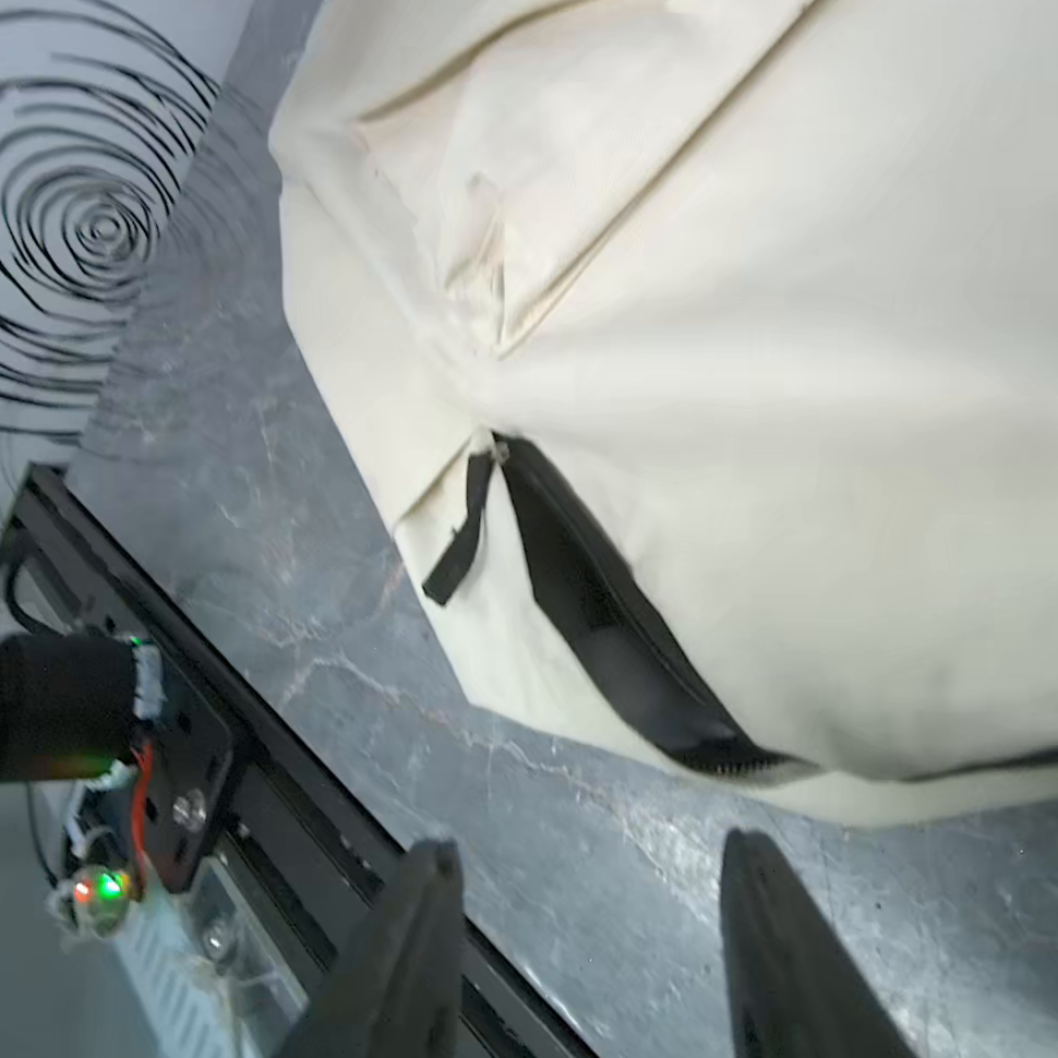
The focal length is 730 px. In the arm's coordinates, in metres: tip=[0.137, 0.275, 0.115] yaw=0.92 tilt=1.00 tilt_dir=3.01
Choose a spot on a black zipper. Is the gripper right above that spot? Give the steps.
Black zipper: pixel (582, 618)
Spot straight below the gripper: (865, 818)
Gap right in the image ~ -0.055 m
Gap up in the image ~ 0.044 m
Image right, in the arm's axes = (cos(yaw), sin(yaw)) = (cos(0.92), sin(0.92)) = (0.606, 0.796)
Image up, in the arm's axes = (-sin(yaw), cos(yaw)) = (-0.796, 0.606)
Move = gap right * image right + gap up * image up = -0.055 * (0.606, 0.796) + 0.044 * (-0.796, 0.606) = (-0.068, -0.017) m
Target = tip + move = (0.137, 0.275) + (-0.068, -0.017) = (0.069, 0.258) m
Length of the move = sqrt((-0.068)**2 + (-0.017)**2) = 0.070 m
Lined up (within 0.02 m)? 0.070 >= 0.02, so no
